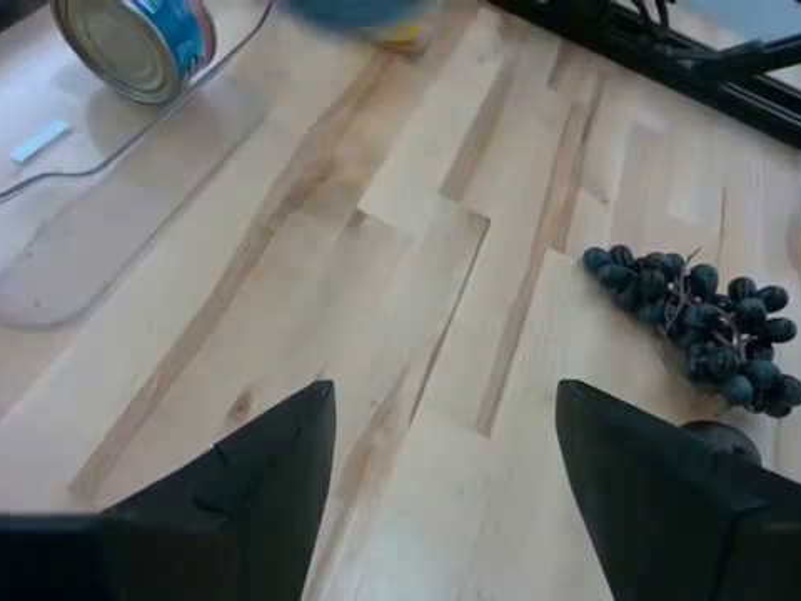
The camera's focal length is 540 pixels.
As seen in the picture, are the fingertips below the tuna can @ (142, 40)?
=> yes
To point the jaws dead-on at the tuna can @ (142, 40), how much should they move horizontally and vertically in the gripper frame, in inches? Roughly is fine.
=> 6 to the left, 4 up
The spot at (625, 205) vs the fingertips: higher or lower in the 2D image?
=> higher
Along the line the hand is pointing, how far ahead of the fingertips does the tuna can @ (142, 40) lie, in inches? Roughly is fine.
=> 10
